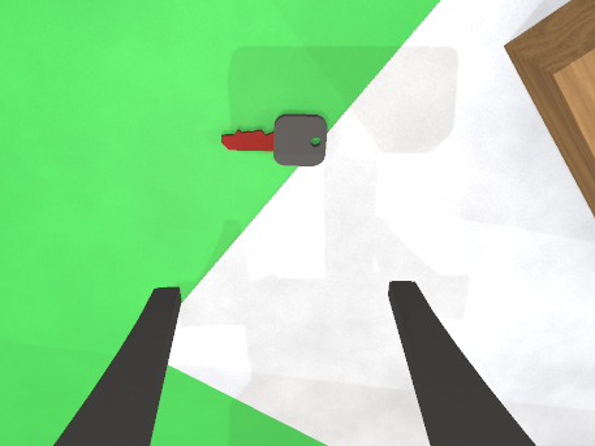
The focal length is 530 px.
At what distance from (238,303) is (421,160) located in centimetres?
10.6

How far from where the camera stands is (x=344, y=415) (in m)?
0.294

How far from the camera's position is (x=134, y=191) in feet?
0.716

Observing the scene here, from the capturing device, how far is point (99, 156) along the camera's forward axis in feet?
0.687

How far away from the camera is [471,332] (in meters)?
0.266

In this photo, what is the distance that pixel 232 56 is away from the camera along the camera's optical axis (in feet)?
0.631

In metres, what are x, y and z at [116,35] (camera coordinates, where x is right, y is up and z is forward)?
(-0.065, 0.067, 0.186)

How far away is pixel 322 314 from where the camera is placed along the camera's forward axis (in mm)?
256

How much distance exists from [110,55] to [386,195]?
12.2 cm

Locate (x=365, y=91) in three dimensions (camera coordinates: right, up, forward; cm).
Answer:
(2.5, 5.0, 20.1)

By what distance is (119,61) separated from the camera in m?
0.191

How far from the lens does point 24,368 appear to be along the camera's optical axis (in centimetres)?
26.7
